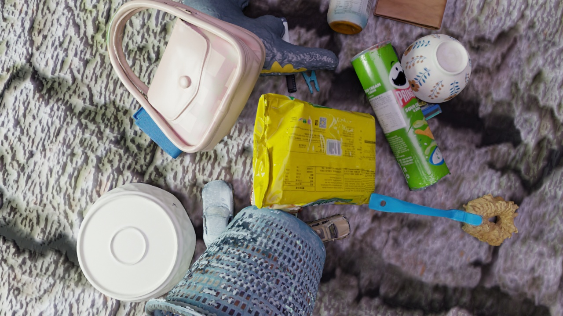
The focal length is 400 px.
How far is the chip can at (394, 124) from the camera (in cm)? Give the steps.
Edges: (369, 48), (432, 184)
Real size across the line of sight: about 24.2 cm
Size in the image = sqrt((432 - 369)^2 + (184 - 48)^2) = 150 px
Depth = focal length * real size / size in the image = 400 * 24.2 / 150 = 64.5 cm
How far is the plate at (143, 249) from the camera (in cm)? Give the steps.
Edges: (77, 242), (196, 242)
Real size across the line of sight: about 20.2 cm
Size in the image = 196 - 77 = 119 px
Depth = focal length * real size / size in the image = 400 * 20.2 / 119 = 67.9 cm
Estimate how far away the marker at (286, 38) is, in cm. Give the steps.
Edges: (282, 17), (292, 93)
Real size across the line of sight: about 13.1 cm
Size in the image = sqrt((292 - 282)^2 + (93 - 17)^2) = 77 px
Depth = focal length * real size / size in the image = 400 * 13.1 / 77 = 68.1 cm
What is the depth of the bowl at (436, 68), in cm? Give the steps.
Edges: (401, 65), (471, 65)
Real size across the line of sight: about 11.3 cm
Size in the image = 471 - 401 = 70 px
Depth = focal length * real size / size in the image = 400 * 11.3 / 70 = 64.6 cm
